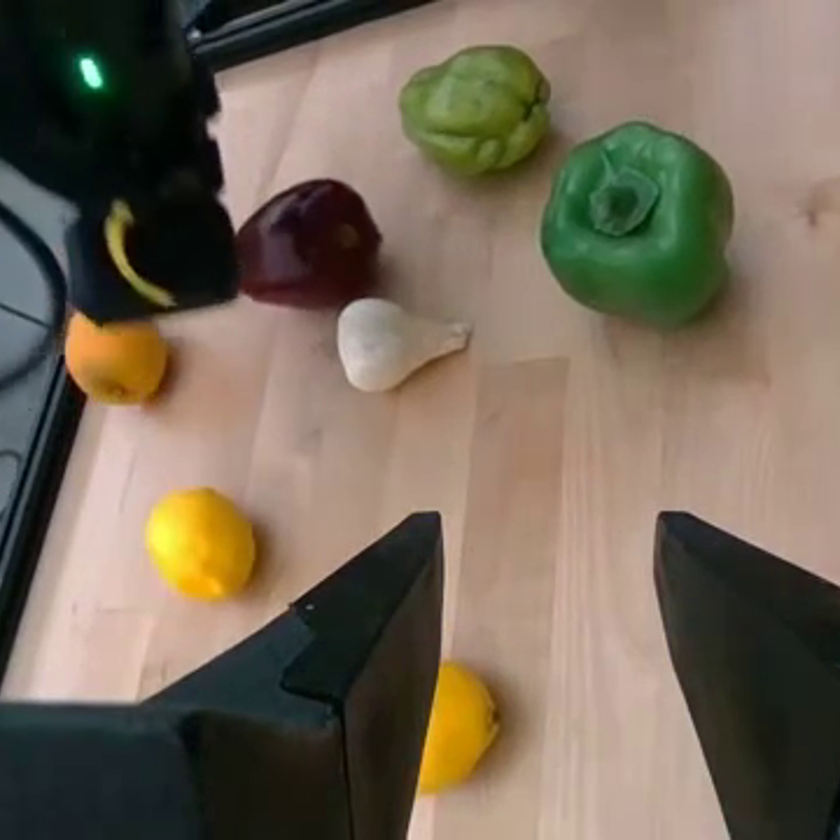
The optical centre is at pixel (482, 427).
<question>Express the lemon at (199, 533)'s location in a fingertip-centered frame whose axes match the camera (x right, y down, z forward). Units: mm.</question>
<answer>(-152, 34, 269)</answer>
<question>Report the 3D vector pointing from the gripper's fingertips to the garlic bulb. Axes: x right, y down, z forward. Units: mm.</question>
<answer>(-56, -63, 272)</answer>
<question>What is the vector from the point where the gripper's fingertips close together to the red pepper? Camera axes: x right, y down, z forward. Unit: mm.</question>
<answer>(-104, -119, 293)</answer>
